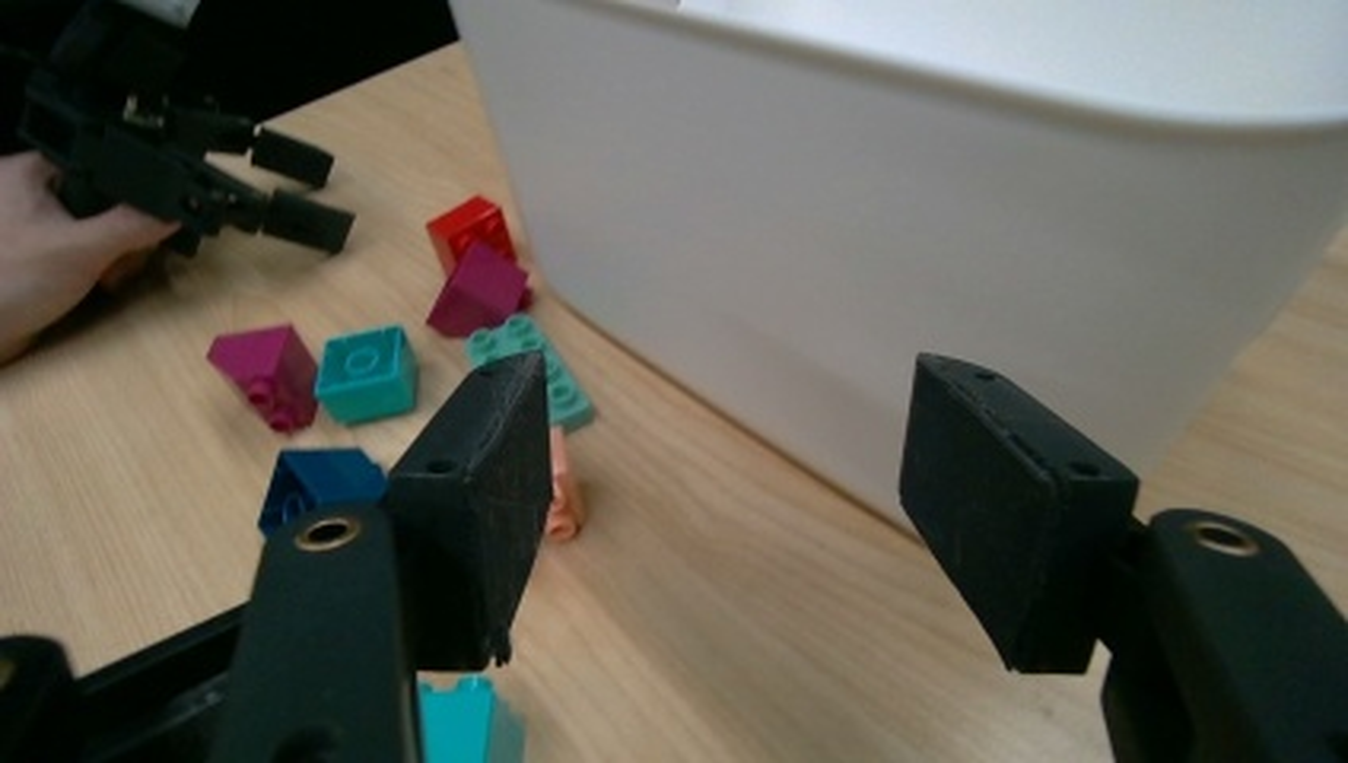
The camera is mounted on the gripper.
- teleop here, will the turquoise brick at pixel 367,373 fit between the pads at 5 centimetres open?
- yes
- The teal brick at pixel 468,723 and the turquoise brick at pixel 367,373: which one is nearer to the camera?
- the teal brick
